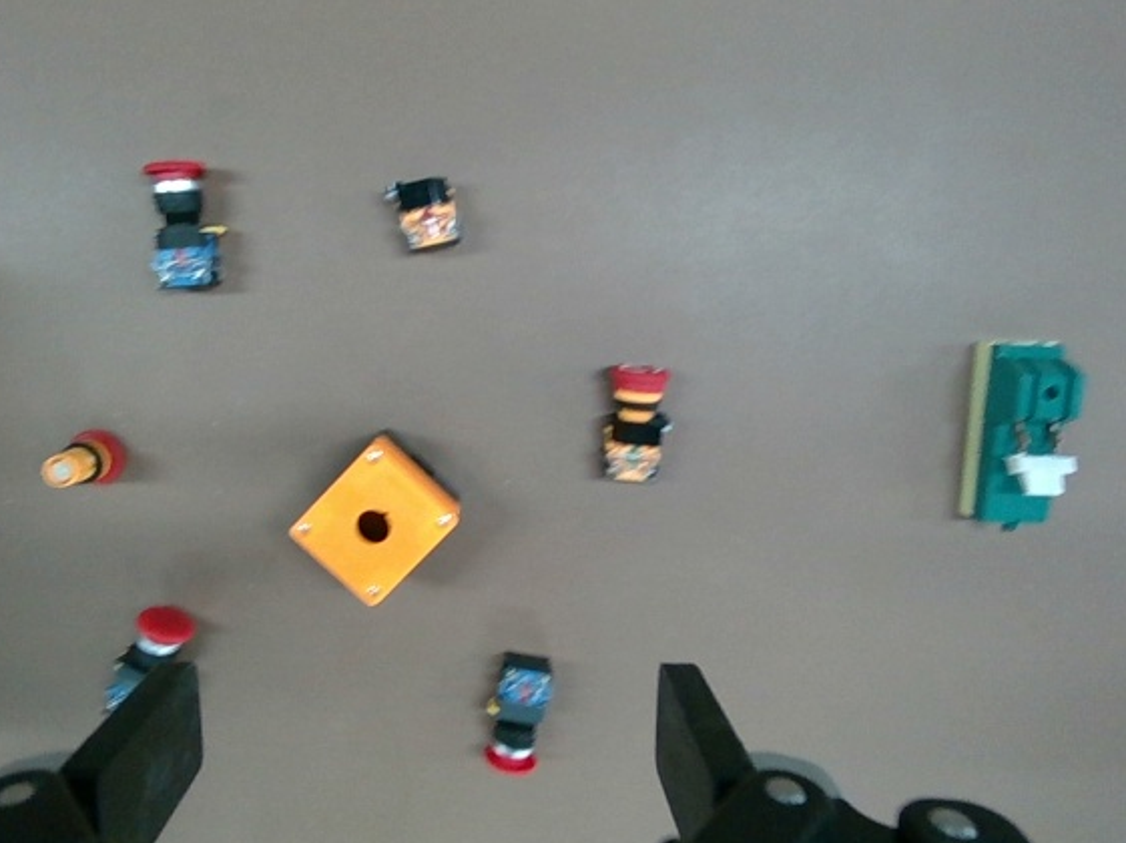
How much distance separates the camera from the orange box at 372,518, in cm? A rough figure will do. That's 49cm.
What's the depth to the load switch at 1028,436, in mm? 495mm.
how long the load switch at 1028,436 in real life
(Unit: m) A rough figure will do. Best guess, 0.12m.
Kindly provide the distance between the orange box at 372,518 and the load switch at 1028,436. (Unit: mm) Estimated: 422mm.
